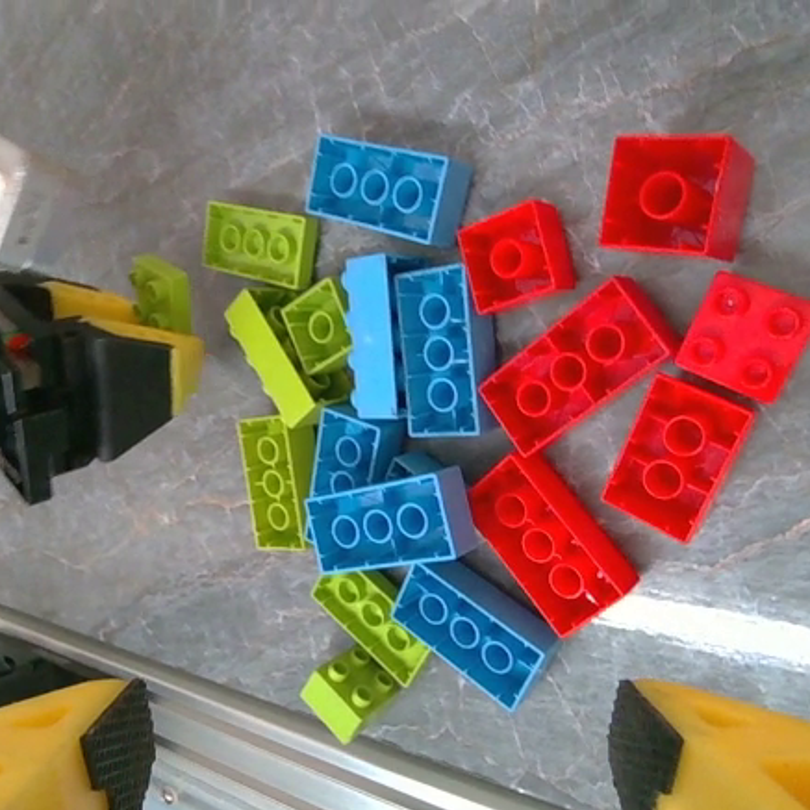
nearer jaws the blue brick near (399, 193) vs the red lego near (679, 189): red lego
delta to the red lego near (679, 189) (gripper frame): right: 8.8 cm; up: 4.6 cm; forward: 15.2 cm
